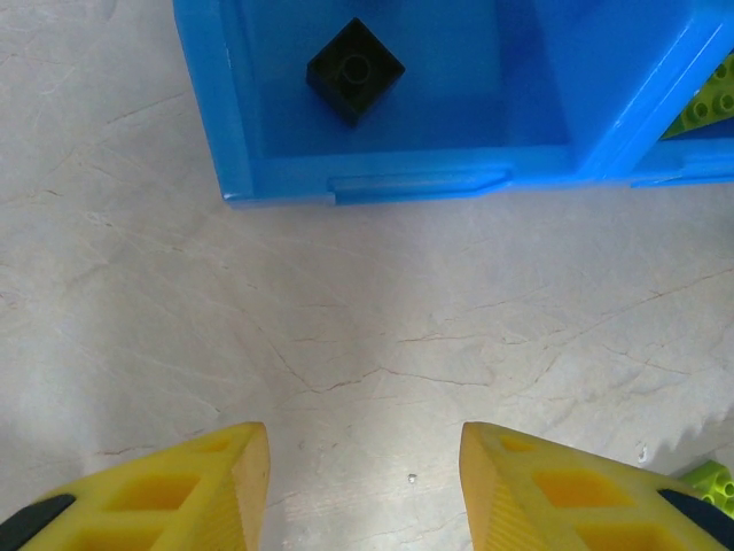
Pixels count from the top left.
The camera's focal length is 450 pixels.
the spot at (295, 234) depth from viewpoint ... 22.2 centimetres.
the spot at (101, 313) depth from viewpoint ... 20.8 centimetres.
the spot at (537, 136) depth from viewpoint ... 21.6 centimetres.
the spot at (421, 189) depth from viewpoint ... 19.3 centimetres.
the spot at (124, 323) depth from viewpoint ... 21.0 centimetres.
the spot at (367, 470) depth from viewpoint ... 23.0 centimetres.
